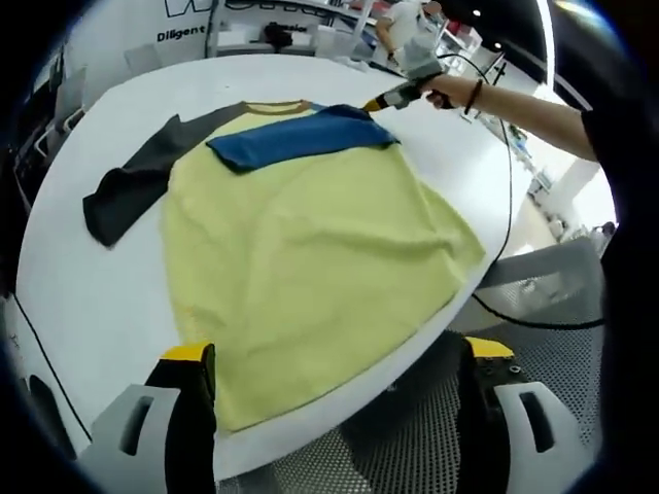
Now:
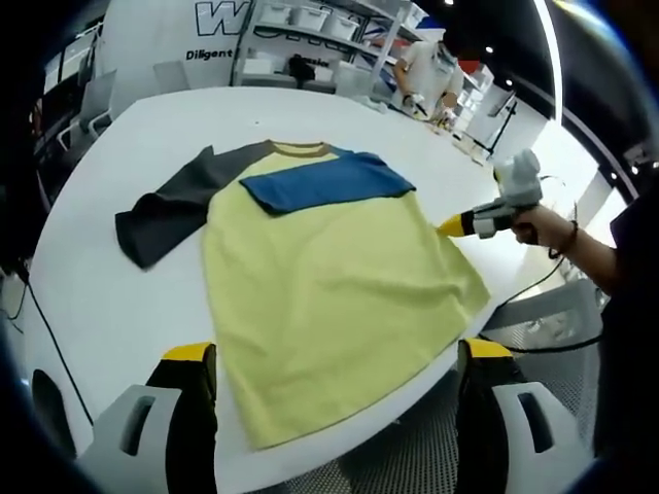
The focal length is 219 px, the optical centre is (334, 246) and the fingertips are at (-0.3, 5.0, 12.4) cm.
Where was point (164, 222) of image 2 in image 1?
[127, 196]
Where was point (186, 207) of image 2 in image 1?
[149, 177]
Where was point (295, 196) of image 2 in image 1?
[263, 151]
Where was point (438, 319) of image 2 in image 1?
[427, 278]
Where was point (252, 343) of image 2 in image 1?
[214, 315]
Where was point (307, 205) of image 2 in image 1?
[277, 159]
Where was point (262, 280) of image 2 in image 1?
[224, 243]
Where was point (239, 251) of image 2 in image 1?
[201, 214]
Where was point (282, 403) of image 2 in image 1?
[251, 380]
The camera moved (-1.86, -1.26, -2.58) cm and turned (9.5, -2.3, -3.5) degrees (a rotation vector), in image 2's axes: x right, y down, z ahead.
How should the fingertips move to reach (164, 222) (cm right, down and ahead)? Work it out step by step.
Same point in image 1: (127, 196)
Lens distortion: too large to triangulate
Depth ≈ 19.0 cm
Right of the camera ≈ -19.2 cm
Down from the camera ≈ -2.8 cm
From the fingertips = (right, down, depth) − fingertips = (-19.2, -2.8, 19.0) − (-0.3, 5.0, 12.4) = (-18.9, -7.8, 6.6) cm
Would the fingertips close on that exact spot? no
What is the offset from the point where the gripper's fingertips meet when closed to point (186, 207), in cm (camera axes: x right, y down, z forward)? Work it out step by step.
Same point in image 1: (149, 177)
Lens distortion: too large to triangulate
Depth ≈ 21.0 cm
Right of the camera ≈ -17.3 cm
Down from the camera ≈ -4.6 cm
From the fingertips = (right, down, depth) − fingertips = (-17.3, -4.6, 21.0) − (-0.3, 5.0, 12.4) = (-17.0, -9.6, 8.6) cm
Would the fingertips close on that exact spot? no
